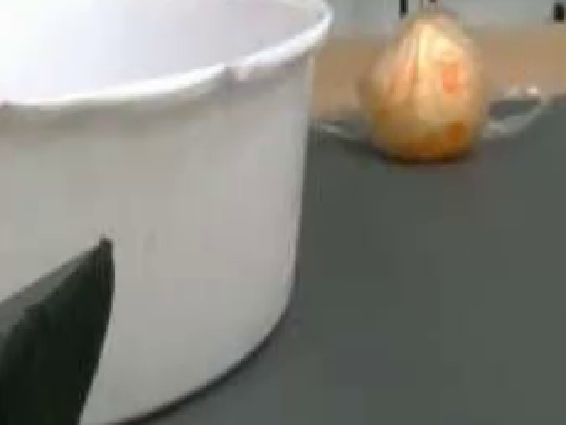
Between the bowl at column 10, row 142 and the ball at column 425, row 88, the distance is 11.6 in.
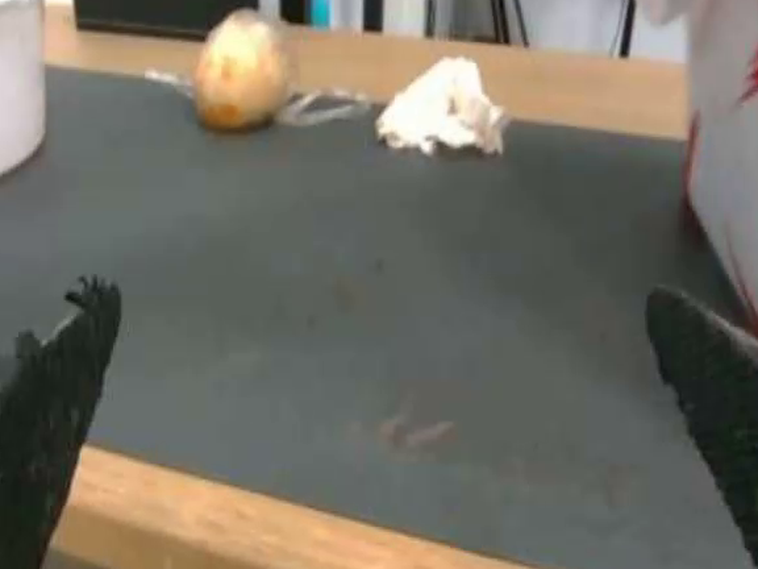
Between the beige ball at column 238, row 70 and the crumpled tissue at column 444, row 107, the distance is 6.5 in.
